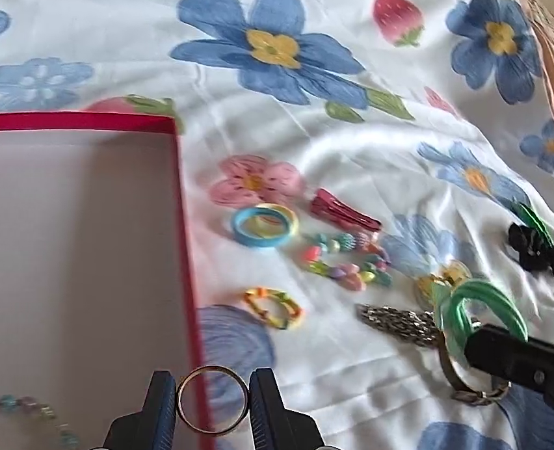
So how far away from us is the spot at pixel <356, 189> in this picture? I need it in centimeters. approximately 34.8 centimeters
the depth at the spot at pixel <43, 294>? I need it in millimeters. approximately 180 millimeters
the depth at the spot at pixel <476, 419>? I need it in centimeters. approximately 20.2 centimeters
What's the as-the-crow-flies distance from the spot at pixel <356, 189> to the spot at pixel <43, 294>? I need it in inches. approximately 10.3 inches
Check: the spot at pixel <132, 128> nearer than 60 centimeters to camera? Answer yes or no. yes
